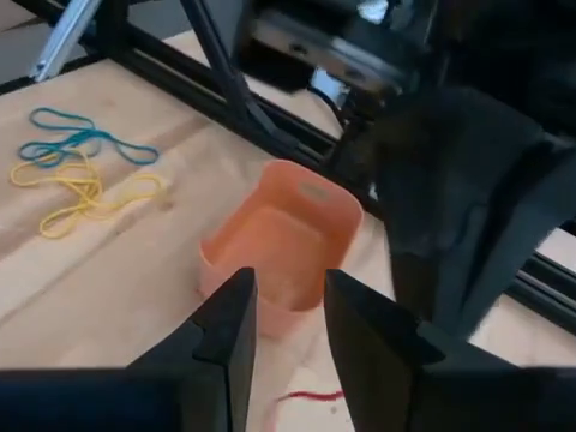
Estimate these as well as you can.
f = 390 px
Which has more distance from the camera: pixel column 123, row 226 or pixel column 129, row 310? Answer in a sentence.
Answer: My answer is pixel column 123, row 226.
Based on this photo, what's the distance between pixel column 129, row 310 and pixel column 79, row 304? Answer in a sentence.
Answer: I'd say 3.6 centimetres.
Can you tell me whether pixel column 112, row 203 or pixel column 376, row 70 is closer to the camera? Answer in a sentence.
Answer: The closer one is pixel column 376, row 70.
